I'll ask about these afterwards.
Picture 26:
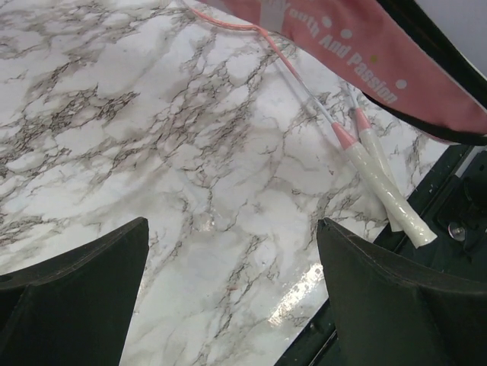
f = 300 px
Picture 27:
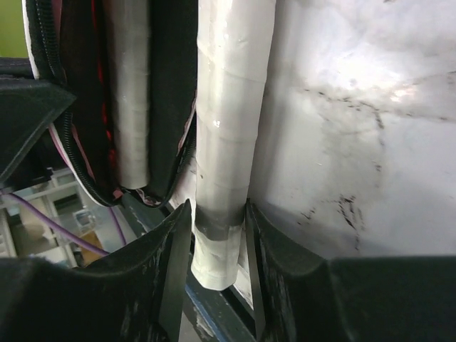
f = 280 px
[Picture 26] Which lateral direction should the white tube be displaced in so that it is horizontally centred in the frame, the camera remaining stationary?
left

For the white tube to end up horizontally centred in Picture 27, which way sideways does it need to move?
right

